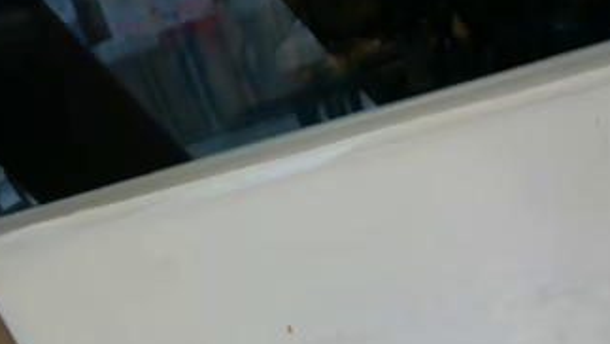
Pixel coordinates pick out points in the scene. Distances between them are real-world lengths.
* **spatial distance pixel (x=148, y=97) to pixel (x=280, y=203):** 21.3 centimeters.
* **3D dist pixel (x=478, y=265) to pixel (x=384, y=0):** 29.7 centimeters.
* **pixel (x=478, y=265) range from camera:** 64.6 centimeters.
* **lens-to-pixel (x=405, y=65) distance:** 68.1 centimeters.
